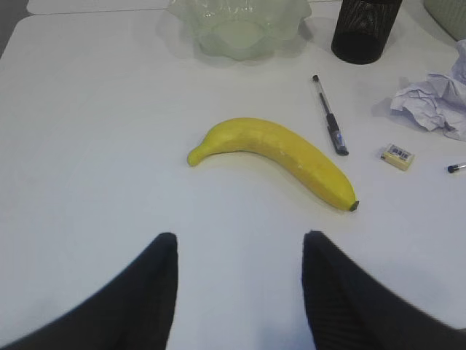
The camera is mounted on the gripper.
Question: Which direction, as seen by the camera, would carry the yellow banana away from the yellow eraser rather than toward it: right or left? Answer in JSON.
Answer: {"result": "left"}

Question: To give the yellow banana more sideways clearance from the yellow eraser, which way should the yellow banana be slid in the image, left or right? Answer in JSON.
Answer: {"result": "left"}

